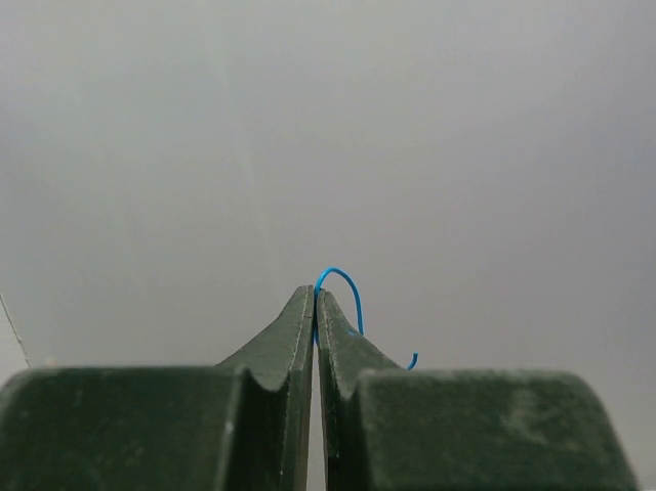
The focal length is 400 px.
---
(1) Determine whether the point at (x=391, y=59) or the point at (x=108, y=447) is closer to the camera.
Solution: point at (x=108, y=447)
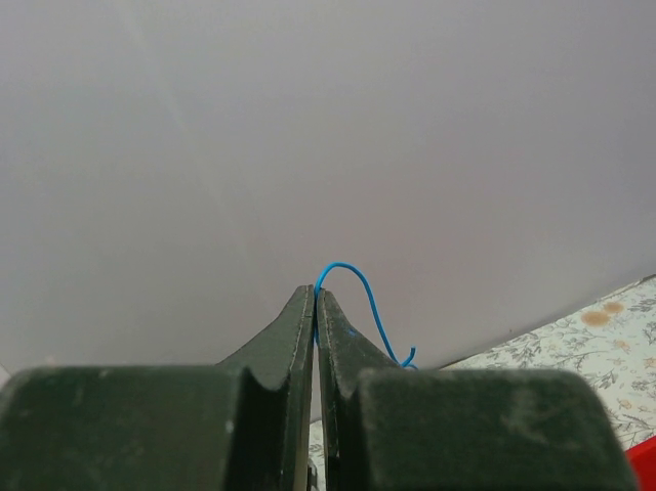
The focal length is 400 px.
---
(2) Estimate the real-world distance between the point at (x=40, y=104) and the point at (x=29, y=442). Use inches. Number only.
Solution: 20.9
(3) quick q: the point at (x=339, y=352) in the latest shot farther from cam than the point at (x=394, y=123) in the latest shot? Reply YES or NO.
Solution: NO
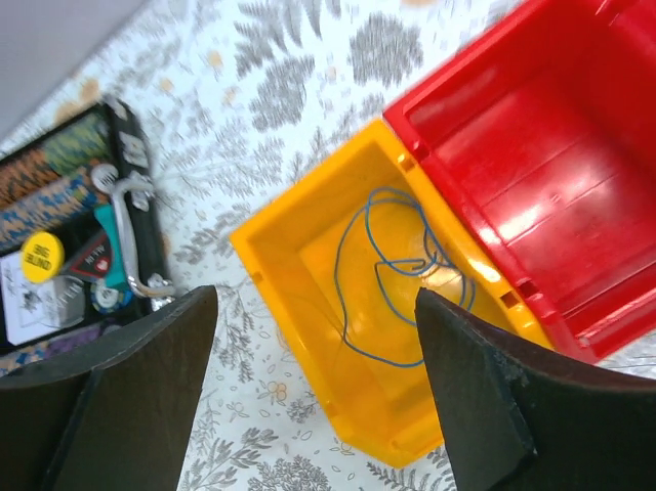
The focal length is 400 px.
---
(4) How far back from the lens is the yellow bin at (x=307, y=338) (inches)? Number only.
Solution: 9.5
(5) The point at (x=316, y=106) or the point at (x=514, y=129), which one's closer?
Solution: point at (x=514, y=129)
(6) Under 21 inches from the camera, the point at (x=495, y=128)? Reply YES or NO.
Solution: YES
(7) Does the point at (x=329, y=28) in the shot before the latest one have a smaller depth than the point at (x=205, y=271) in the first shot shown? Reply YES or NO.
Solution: YES
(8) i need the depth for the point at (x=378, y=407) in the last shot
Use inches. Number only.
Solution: 10.4
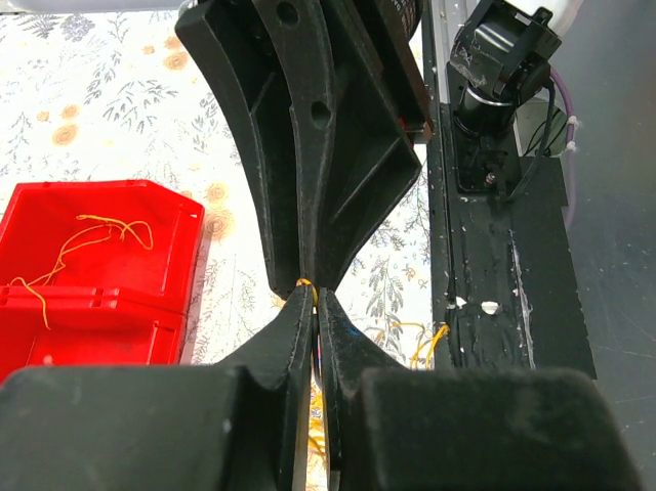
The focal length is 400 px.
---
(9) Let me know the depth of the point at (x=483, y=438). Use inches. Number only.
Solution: 1.2
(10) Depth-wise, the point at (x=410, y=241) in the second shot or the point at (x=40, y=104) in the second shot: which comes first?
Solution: point at (x=40, y=104) in the second shot
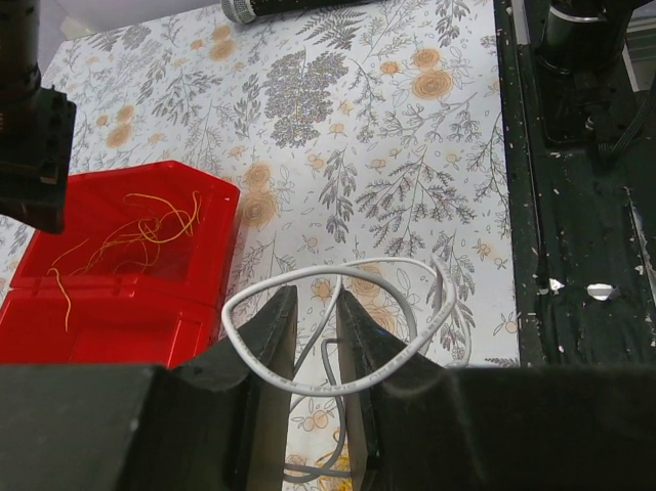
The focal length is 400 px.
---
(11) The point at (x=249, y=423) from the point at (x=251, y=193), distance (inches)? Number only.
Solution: 15.1
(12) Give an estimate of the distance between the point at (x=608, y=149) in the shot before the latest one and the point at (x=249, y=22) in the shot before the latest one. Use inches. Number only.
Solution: 18.4
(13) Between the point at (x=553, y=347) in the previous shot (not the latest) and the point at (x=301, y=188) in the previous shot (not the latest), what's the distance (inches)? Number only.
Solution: 13.0
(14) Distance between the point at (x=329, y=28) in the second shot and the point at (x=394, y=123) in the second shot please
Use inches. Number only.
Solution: 5.6
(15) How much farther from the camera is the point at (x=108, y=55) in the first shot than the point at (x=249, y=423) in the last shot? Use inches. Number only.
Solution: 17.7
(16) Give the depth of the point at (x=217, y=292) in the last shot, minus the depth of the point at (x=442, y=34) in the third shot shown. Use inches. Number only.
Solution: 1.9
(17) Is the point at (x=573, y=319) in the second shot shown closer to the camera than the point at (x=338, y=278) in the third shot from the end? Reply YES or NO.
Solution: NO
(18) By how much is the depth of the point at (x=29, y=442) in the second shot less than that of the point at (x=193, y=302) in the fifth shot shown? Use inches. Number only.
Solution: 11.9
